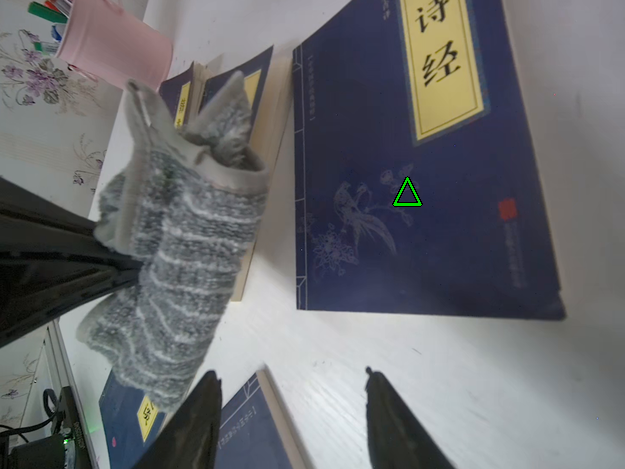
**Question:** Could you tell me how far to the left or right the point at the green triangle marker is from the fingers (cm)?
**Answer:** 6.1 right

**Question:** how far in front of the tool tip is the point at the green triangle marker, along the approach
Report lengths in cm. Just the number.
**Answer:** 7.2

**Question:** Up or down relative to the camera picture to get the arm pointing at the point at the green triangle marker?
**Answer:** up

